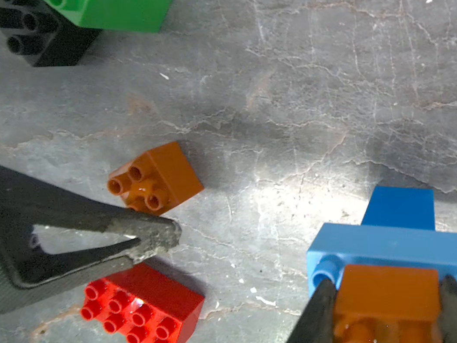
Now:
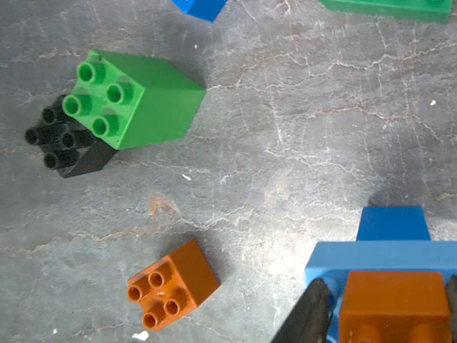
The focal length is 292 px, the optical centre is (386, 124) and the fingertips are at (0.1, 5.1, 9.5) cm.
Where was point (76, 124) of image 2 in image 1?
[33, 1]
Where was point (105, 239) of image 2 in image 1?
[86, 138]
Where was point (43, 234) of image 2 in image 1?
[24, 131]
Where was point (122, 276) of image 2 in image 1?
[106, 176]
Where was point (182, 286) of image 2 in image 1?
[163, 182]
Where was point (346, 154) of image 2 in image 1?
[333, 56]
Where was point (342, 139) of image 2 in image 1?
[328, 38]
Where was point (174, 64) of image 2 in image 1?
out of view
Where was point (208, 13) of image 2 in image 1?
out of view
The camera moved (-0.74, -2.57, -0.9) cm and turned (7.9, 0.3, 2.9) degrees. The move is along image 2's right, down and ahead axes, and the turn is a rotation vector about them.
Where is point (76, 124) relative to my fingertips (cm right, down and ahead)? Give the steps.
In image 1: (33, 1)
Lens distortion: small, but non-square pixels can throw off triangulation
Estimated depth ≈ 16.1 cm
Right of the camera = (x - centre x) × depth / focal length = (76 - 386) × 16.1 / 292 = -17.1 cm
Down from the camera = (y - centre y) × depth / focal length = (124 - 124) × 16.1 / 292 = 0.0 cm
Offset = (right, down, depth) - fingertips = (-17.1, 0.0, 16.1) - (0.1, 5.1, 9.5) = (-17.2, -5.1, 6.6) cm
Would closing now pinch that exact spot? no
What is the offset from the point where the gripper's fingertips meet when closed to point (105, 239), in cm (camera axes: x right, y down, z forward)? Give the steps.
In image 1: (86, 138)
Lens distortion: small, but non-square pixels can throw off triangulation
Estimated depth ≈ 18.5 cm
Right of the camera ≈ -17.8 cm
Down from the camera ≈ 6.8 cm
Offset = (right, down, depth) - fingertips = (-17.8, 6.8, 18.5) - (0.1, 5.1, 9.5) = (-17.9, 1.7, 9.0) cm
Would closing now pinch that exact spot? no
